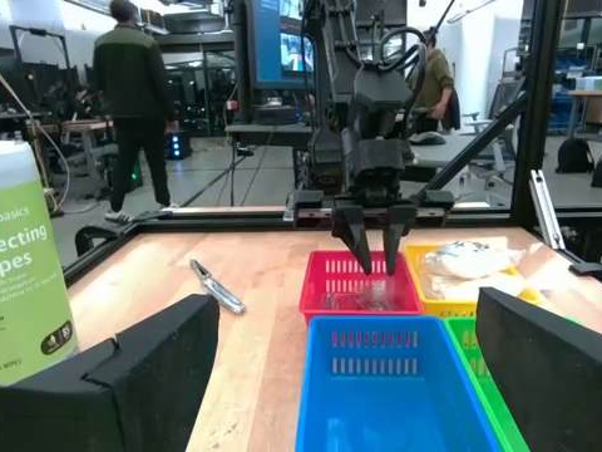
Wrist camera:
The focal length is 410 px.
range to the spot at pixel (64, 117): 3.7 m
estimated depth of the spot at pixel (272, 142): 1.3 m
the spot at pixel (272, 142) ↔ the spot at pixel (64, 117) distance: 3.2 m
